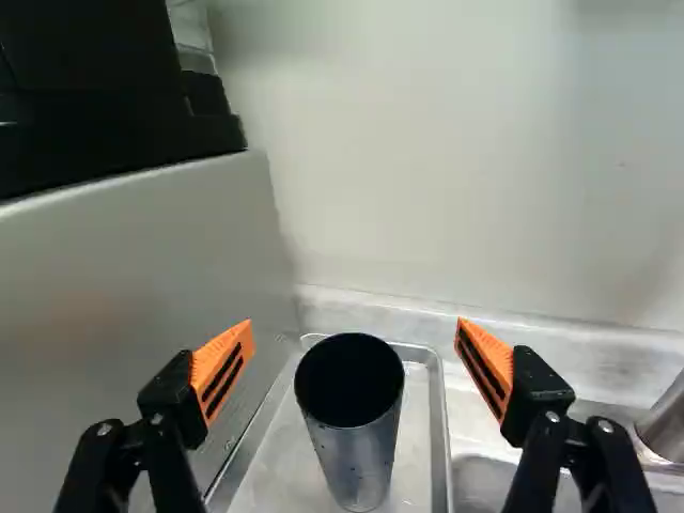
Q: i need the depth for pixel (x=642, y=295)
(Unit: inches)
A: about 12.5 inches
Q: Which has the larger distance to the camera, pixel (x=574, y=269) or pixel (x=198, y=218)?
A: pixel (x=574, y=269)
Q: Which is nearer to the camera, would you say: pixel (x=189, y=269) or pixel (x=586, y=198)?
A: pixel (x=189, y=269)
